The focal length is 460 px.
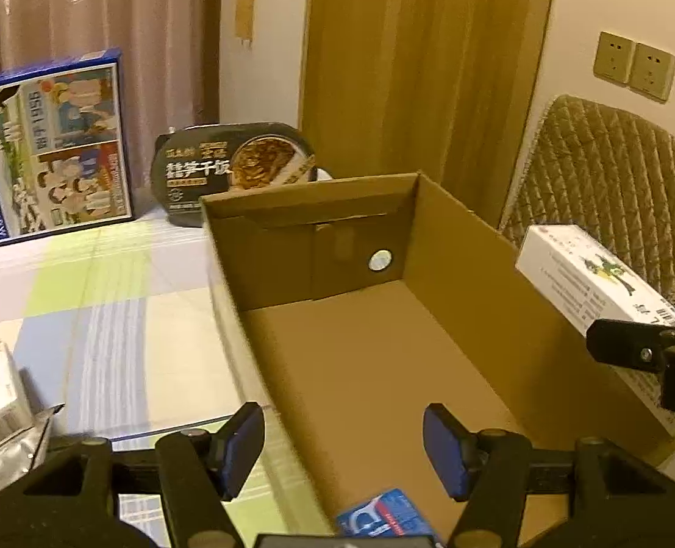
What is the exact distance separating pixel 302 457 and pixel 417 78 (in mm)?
655

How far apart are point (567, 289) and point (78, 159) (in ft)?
1.792

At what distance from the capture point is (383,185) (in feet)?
1.366

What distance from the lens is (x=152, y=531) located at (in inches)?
9.86

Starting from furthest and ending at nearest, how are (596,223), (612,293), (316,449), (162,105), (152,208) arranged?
(162,105) > (596,223) > (152,208) > (316,449) > (612,293)

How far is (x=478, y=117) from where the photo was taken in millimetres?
834

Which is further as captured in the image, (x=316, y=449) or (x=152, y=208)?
(x=152, y=208)

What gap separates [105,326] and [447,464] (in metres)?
0.395

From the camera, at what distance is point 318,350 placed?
0.408 meters

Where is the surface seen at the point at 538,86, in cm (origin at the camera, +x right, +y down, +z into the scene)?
(41.6, -39.9, 83.0)

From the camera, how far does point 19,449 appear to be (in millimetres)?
231

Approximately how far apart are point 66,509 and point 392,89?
2.532ft

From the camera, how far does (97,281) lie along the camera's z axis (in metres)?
0.463

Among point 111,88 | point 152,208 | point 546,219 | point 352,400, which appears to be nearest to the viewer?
point 352,400

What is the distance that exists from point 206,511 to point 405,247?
1.398 ft

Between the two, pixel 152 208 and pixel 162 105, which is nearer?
pixel 152 208

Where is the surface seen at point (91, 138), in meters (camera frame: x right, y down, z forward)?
(-0.302, -0.170, 0.486)

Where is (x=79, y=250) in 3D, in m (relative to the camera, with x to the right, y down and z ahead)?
(-0.324, -0.034, 0.508)

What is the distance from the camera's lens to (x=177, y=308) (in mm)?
438

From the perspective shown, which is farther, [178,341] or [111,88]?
[111,88]

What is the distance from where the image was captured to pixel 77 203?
0.523 meters

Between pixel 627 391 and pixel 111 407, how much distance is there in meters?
0.383

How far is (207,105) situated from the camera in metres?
1.374
